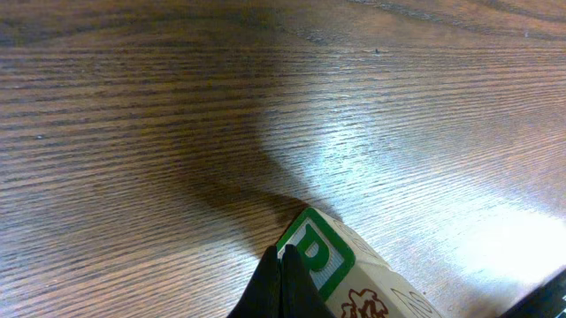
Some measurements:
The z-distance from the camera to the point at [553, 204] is 26 cm.
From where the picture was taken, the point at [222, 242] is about 10 cm away.
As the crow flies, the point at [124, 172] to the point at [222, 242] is 4 cm.
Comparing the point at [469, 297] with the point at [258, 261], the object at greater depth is the point at [469, 297].
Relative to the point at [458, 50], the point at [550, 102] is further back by 6 cm.
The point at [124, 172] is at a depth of 8 cm.
